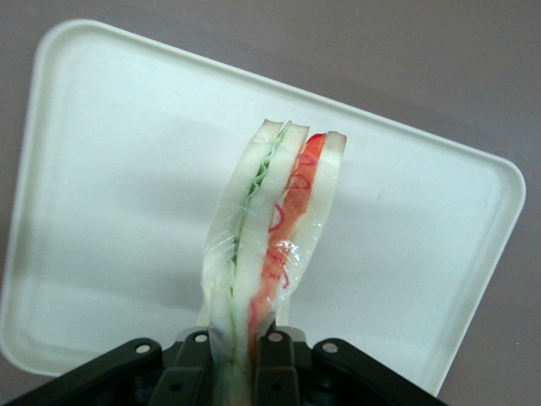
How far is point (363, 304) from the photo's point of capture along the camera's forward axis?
11.30 inches

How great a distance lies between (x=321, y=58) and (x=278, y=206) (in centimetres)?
15.6

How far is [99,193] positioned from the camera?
0.24 m

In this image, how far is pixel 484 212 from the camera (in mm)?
280

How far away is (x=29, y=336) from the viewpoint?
258 millimetres

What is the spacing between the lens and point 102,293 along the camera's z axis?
0.849ft

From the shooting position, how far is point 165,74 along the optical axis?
0.23 meters

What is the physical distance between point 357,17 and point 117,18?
166mm

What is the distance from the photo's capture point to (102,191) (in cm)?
24.1

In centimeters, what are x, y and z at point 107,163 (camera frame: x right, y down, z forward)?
(-12.0, -3.2, 23.7)

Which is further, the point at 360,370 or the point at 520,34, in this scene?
the point at 520,34

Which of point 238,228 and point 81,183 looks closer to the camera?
point 238,228

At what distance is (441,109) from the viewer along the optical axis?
25.6 centimetres

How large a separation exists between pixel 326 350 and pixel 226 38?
0.692ft

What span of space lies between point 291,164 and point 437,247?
205mm

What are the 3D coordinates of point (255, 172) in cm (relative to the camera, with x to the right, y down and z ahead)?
(-0.7, -1.5, 13.6)

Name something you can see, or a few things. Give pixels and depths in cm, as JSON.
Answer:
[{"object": "tray", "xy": [128, 194], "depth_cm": 24.4}, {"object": "sandwich", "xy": [275, 229], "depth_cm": 12.9}]

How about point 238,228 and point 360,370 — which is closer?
point 360,370
